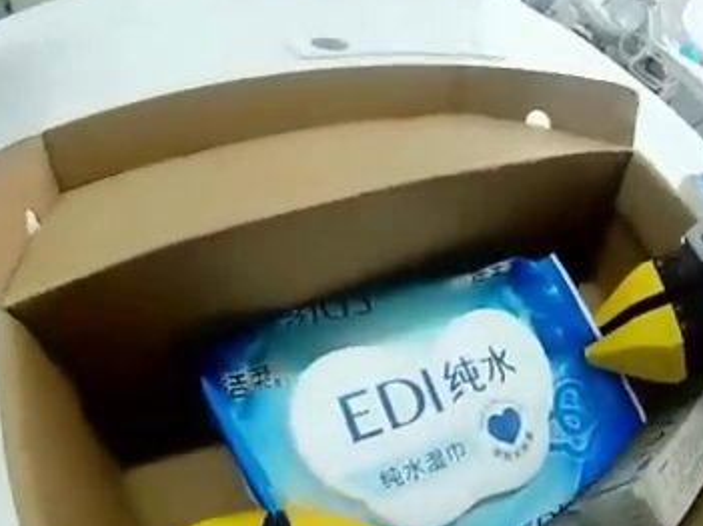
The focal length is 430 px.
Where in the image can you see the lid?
[315, 167]

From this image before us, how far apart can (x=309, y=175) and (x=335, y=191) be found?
2.3 cm

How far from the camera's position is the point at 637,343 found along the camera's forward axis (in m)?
0.14

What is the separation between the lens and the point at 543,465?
138mm

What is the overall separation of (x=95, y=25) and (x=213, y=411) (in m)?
0.60

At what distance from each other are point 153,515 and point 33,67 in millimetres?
517

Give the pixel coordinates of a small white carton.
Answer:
(667,477)

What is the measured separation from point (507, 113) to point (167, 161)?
22.4 centimetres

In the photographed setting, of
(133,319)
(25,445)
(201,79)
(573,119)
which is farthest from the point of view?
(201,79)

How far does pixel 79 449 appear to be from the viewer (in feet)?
0.31

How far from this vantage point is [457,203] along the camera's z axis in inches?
6.08

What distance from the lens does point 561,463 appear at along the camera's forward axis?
139mm

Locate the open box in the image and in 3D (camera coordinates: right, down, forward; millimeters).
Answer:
[55, 447], at (-72, 44, 78)

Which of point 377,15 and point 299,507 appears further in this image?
point 377,15

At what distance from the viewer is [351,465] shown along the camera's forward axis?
0.411ft

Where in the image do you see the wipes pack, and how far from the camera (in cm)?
(427, 411), 13.9 cm

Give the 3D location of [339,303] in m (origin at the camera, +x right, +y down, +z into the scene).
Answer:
(-0.004, 0.015, 0.154)

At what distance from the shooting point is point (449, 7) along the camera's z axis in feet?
2.09

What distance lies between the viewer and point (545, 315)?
0.17 meters

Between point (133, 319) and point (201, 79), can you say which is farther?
point (201, 79)

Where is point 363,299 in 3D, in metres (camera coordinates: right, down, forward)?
(0.005, 0.013, 0.159)
